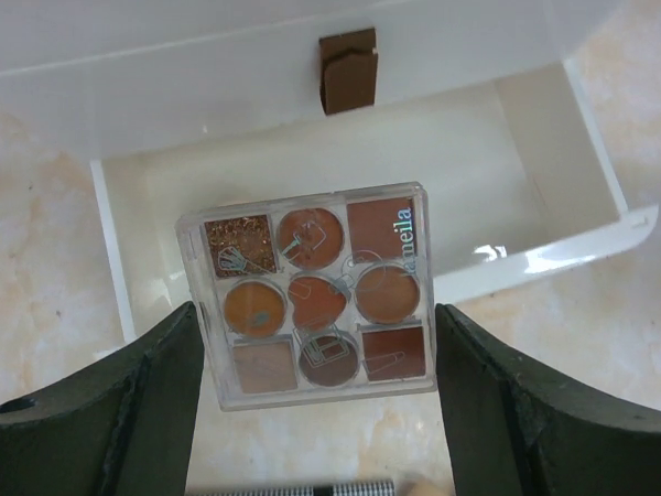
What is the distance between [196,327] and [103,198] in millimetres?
122

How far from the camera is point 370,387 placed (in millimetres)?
152

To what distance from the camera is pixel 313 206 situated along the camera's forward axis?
13.7 cm

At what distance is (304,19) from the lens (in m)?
0.15

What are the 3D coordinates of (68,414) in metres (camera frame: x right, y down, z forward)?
(-0.037, 0.024, 0.066)

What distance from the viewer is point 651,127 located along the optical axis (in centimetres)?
31.8

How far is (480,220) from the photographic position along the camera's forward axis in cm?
30.1

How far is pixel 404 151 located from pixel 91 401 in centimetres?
25.9

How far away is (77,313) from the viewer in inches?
11.06

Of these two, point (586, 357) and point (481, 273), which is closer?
point (481, 273)

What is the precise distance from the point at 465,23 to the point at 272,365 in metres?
0.14

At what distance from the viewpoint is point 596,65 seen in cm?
32.4

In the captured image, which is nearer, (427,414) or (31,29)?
(31,29)

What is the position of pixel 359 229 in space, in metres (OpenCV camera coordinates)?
(0.008, -0.005, 0.139)

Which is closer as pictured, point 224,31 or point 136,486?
point 136,486

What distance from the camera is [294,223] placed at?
0.14 m

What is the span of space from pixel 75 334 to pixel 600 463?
0.950 ft

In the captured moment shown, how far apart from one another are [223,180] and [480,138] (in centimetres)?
16.6

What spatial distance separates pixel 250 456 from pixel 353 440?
0.197 ft

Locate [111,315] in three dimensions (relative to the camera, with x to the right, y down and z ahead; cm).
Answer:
(-13.2, 4.1, 28.2)

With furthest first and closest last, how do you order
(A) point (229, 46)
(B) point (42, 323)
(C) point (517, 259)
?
(B) point (42, 323)
(C) point (517, 259)
(A) point (229, 46)

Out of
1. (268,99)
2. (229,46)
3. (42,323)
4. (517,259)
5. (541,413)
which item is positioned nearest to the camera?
(541,413)

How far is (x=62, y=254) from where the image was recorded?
28.7 centimetres
